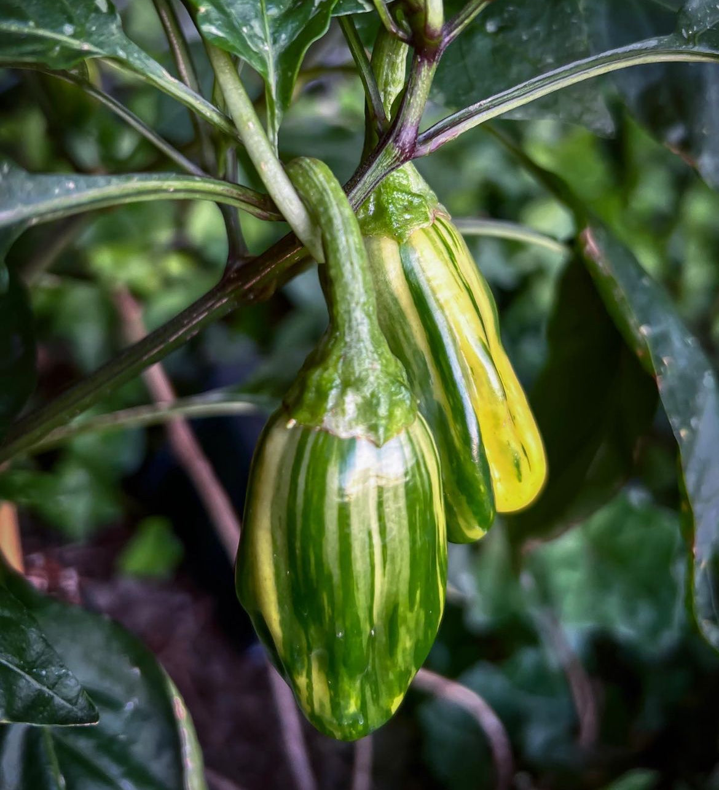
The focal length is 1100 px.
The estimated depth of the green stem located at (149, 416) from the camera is 22 centimetres.
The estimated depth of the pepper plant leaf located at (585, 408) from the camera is 21 centimetres.
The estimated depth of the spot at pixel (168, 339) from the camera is 16 centimetres.
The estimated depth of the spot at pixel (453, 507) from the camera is 16 centimetres.
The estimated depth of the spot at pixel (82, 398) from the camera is 16 centimetres.
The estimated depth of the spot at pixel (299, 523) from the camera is 14 centimetres.
